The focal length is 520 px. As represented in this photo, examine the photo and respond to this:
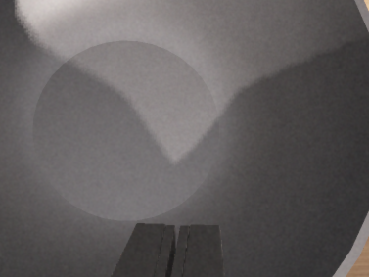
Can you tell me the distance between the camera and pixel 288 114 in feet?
0.603

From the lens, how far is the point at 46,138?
0.186 metres

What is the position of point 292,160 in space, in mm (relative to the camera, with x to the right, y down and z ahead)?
(37, 8, 179)

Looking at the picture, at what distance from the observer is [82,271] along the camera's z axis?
0.172 m

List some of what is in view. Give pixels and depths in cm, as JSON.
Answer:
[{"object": "bowl", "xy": [113, 100], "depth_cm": 19.1}]

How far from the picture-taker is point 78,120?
18.8 cm

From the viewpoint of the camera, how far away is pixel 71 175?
0.184 metres

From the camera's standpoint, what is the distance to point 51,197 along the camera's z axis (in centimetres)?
18.2

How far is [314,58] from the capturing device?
0.177m

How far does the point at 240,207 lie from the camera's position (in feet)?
0.599

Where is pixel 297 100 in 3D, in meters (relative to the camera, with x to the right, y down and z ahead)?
(0.040, -0.013, 0.182)
